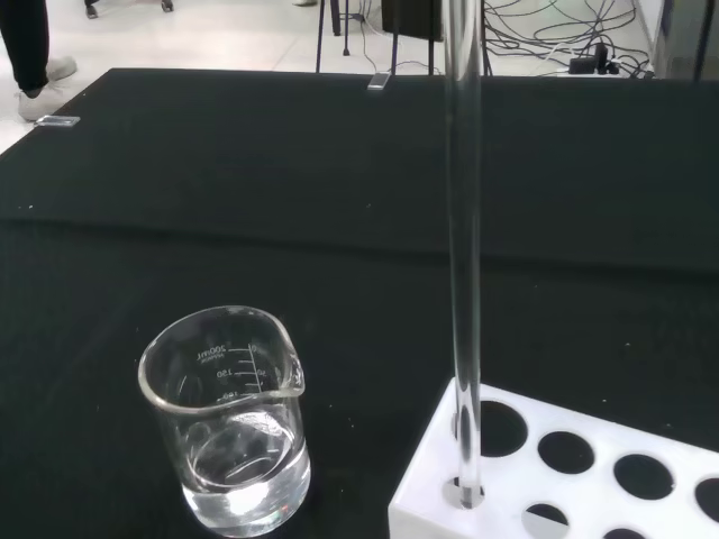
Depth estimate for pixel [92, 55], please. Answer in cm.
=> 300.7 cm.
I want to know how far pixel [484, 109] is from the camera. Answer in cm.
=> 69.9 cm.
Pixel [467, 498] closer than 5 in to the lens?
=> No.
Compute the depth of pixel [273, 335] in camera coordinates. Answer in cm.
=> 32.4 cm.
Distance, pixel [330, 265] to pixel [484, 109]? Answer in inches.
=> 11.3 in.
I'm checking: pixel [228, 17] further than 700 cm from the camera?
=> No.
